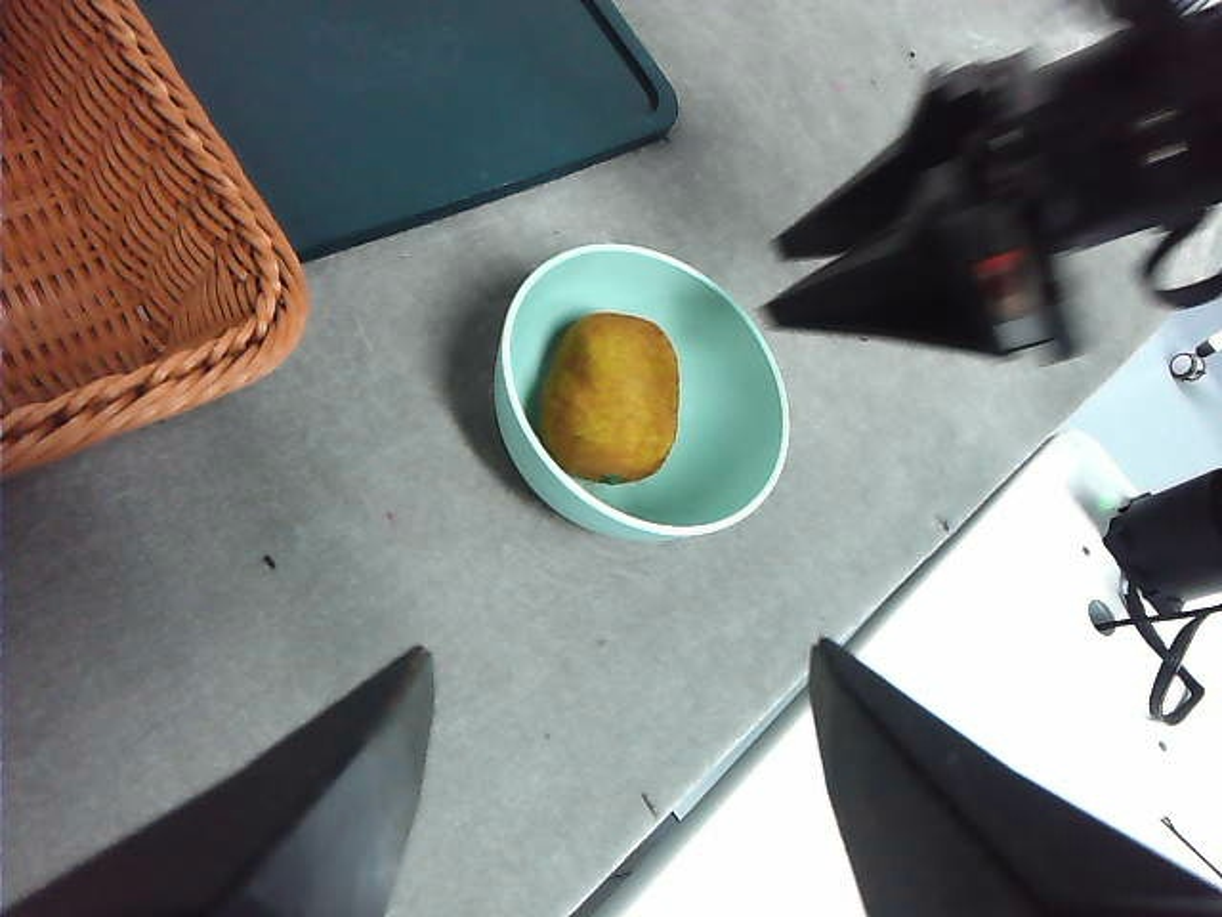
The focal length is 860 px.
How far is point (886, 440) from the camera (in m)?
0.449
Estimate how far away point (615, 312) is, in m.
0.355
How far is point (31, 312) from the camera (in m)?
0.276
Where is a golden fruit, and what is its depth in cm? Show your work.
Pixel: (608, 398)
Edge pixels: (608, 312), (608, 482)
Span in pixels = 482 - 312 = 170 px
Actual span ≈ 6.8 cm
Depth = focal length * actual span / span in pixels = 860 * 6.8 / 170 = 34.4 cm
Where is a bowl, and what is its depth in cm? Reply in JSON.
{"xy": [730, 400], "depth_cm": 37.2}
